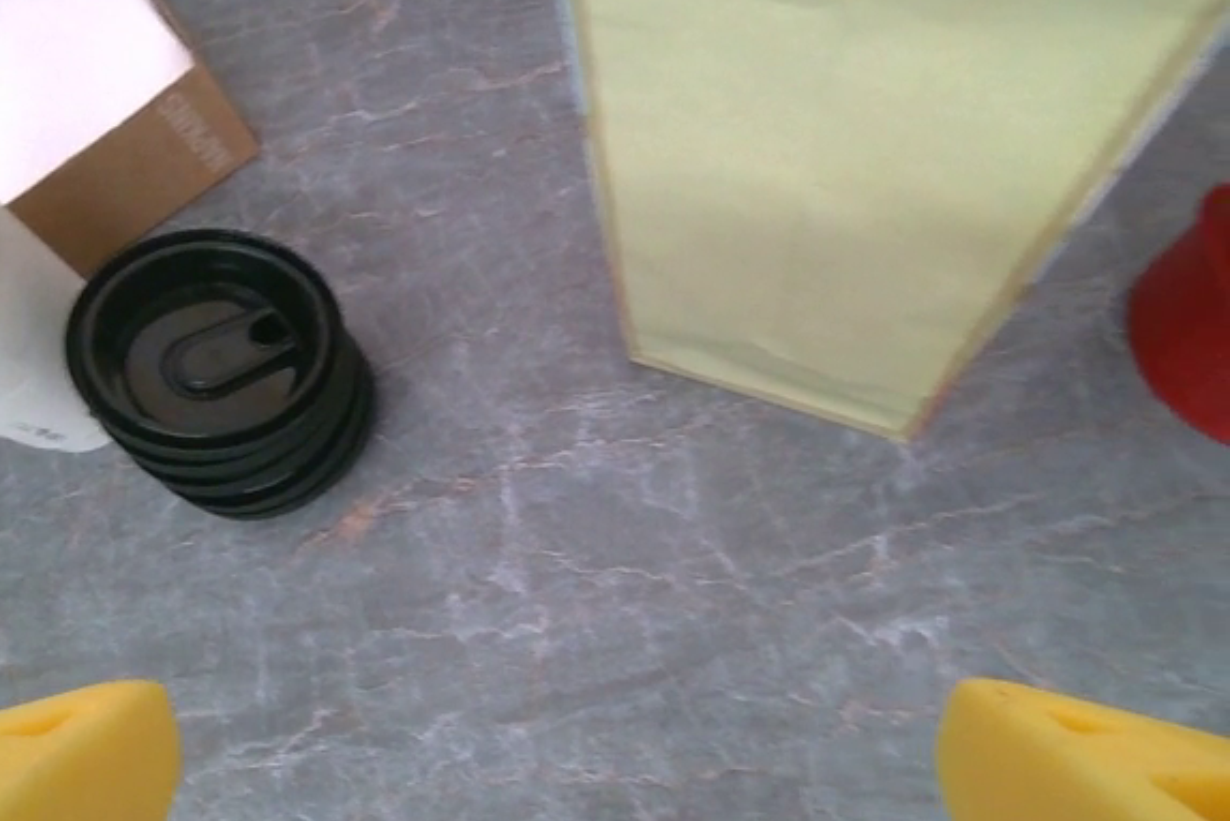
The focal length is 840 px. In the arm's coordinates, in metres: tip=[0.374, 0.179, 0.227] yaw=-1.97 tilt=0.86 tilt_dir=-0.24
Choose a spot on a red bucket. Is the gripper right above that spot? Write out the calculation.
Red bucket: pixel (1179, 301)
Going straight down, the gripper lands at: (669, 736)
Gap right in the picture ≈ 0.178 m
Gap up in the picture ≈ 0.131 m
Picture right, in the arm's axes = (cos(yaw), sin(yaw)) = (cos(-1.97), sin(-1.97)) = (-0.389, -0.921)
Picture up, in the arm's axes = (-sin(yaw), cos(yaw)) = (0.921, -0.389)
Move = gap right * picture right + gap up * picture up = 0.178 * (-0.389, -0.921) + 0.131 * (0.921, -0.389) = (0.051, -0.215) m
New position = tip + move = (0.374, 0.179) + (0.051, -0.215) = (0.425, -0.036) m
Length of the move = sqrt(0.051^2 + (-0.215)^2) = 0.221 m
Lined up (within 0.02 m)? 0.221 >= 0.02, so no
